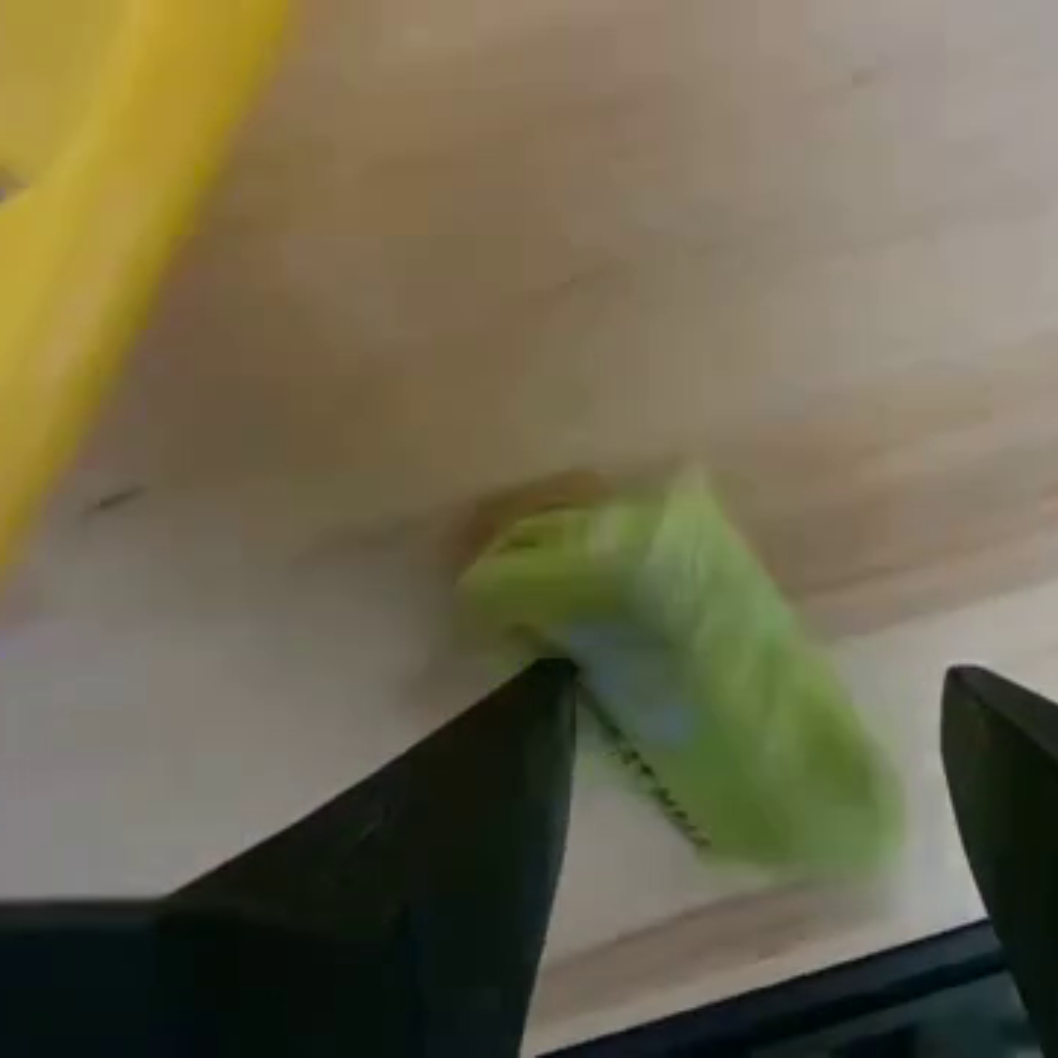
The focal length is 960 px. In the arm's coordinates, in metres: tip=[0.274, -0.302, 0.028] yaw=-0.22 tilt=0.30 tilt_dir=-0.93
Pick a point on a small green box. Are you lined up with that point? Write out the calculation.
Small green box: at (680, 706)
Going straight down, the gripper lands at: (760, 701)
Gap right in the picture: about -0.008 m
Gap up in the picture: about -0.001 m
Picture right, in the arm's axes = (cos(yaw), sin(yaw)) = (cos(-0.22), sin(-0.22)) = (0.976, -0.218)
Picture up, in the arm's axes = (-sin(yaw), cos(yaw)) = (0.218, 0.976)
Move = gap right * picture right + gap up * picture up = -0.008 * (0.976, -0.218) + (-0.001) * (0.218, 0.976) = (-0.008, 0.001) m
New position = tip + move = (0.274, -0.302) + (-0.008, 0.001) = (0.266, -0.301) m
Length of the move = sqrt((-0.008)^2 + 0.001^2) = 0.008 m
Lined up (within 0.02 m)? 0.008 < 0.02, so yes
